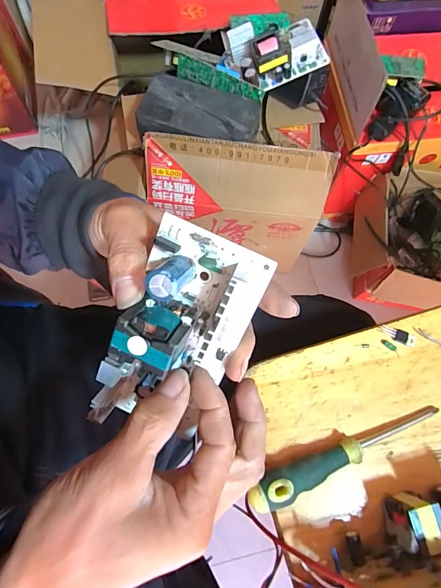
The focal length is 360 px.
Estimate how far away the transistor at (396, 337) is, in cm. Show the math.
Edges: (378, 327), (414, 342)
Real size across the view ≈ 3.2 cm
Size in the image = √((414 - 378)² + (342 - 327)²) = 39 px
Distance = focal length · real size / size in the image = 360 · 3.2 / 39 = 29.5 cm
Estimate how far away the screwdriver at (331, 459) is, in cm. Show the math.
Edges: (256, 512), (429, 406)
Real size across the view ≈ 14.3 cm
Size in the image = √((429 - 256)² + (512 - 406)²) = 203 px
Distance = focal length · real size / size in the image = 360 · 14.3 / 203 = 25.4 cm
